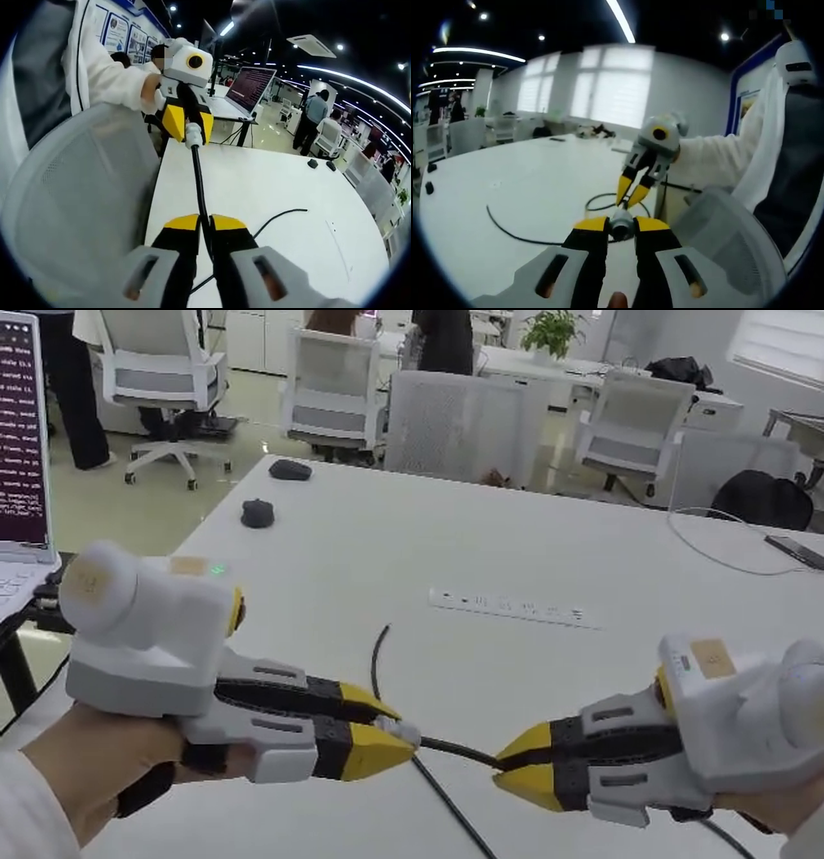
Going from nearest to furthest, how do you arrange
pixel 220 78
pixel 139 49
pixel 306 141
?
1. pixel 139 49
2. pixel 306 141
3. pixel 220 78

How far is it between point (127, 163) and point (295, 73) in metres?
6.429

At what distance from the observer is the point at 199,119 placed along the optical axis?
18.0 centimetres

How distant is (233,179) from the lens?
0.453 m

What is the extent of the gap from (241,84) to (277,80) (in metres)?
5.704

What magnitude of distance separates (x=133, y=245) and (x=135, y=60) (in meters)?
2.988

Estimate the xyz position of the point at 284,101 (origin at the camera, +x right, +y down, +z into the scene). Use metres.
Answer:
(2.437, -1.618, 3.612)

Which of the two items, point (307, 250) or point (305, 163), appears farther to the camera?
point (305, 163)

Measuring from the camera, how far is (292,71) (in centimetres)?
417.7

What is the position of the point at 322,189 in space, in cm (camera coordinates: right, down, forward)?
(54.3, 17.0, 47.1)

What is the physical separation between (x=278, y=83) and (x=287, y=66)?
2.933ft

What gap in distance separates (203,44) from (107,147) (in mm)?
1325

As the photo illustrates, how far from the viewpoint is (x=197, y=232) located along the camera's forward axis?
81 millimetres

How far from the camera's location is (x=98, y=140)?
21.4 cm

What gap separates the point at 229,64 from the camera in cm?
466.6

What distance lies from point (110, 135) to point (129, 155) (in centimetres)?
7.4

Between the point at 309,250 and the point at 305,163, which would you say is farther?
the point at 305,163

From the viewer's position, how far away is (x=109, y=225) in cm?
19.3

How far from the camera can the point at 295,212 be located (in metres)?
0.355

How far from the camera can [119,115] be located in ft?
0.929

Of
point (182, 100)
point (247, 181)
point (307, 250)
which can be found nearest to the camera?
point (182, 100)

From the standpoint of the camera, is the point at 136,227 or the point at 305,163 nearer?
the point at 136,227

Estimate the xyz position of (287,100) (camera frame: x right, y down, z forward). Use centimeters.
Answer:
(246.2, -160.2, 349.0)
